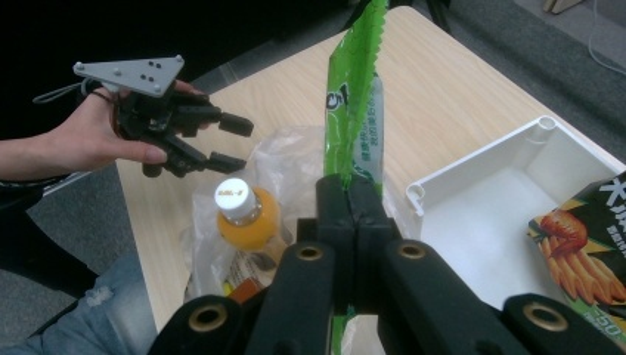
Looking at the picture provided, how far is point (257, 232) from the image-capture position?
279 mm

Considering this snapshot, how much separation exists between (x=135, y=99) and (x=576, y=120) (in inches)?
56.46

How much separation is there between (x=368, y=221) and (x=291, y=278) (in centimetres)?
2.7

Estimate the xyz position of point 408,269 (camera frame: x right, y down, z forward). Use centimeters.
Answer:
(2.0, 1.9, 6.6)

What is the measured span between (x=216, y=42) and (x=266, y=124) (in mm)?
777

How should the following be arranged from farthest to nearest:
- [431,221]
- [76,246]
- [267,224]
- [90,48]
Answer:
1. [76,246]
2. [90,48]
3. [431,221]
4. [267,224]

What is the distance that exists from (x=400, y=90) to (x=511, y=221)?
0.25 m

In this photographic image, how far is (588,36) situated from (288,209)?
1679 mm

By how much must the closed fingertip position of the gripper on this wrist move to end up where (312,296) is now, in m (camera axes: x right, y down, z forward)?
(-0.009, 0.015, -0.054)

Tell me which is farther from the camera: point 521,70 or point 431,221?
point 521,70

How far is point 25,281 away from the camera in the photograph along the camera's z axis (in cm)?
110.3

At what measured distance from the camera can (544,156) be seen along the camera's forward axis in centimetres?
37.6

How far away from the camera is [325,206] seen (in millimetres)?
89

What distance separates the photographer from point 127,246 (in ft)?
3.70

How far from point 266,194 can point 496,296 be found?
271 mm

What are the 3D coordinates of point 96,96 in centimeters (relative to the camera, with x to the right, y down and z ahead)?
(-21.9, -8.2, 32.2)

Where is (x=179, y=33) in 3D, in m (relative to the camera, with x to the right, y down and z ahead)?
(-0.432, -0.467, 1.031)

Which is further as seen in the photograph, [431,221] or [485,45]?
[485,45]

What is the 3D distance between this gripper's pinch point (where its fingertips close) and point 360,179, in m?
0.01

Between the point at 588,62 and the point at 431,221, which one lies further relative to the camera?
the point at 588,62

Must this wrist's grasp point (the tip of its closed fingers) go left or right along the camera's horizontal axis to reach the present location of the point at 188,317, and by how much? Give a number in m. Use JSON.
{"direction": "left", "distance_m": 0.031}

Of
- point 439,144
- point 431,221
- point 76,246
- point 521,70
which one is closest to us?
point 431,221

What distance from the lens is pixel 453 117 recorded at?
46.9 centimetres

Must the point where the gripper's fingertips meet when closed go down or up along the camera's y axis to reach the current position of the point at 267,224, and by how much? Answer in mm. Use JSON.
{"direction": "down", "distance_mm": 34}

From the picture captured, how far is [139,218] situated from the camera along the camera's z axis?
0.46 metres

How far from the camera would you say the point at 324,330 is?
5.0cm

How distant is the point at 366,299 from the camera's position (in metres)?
0.08
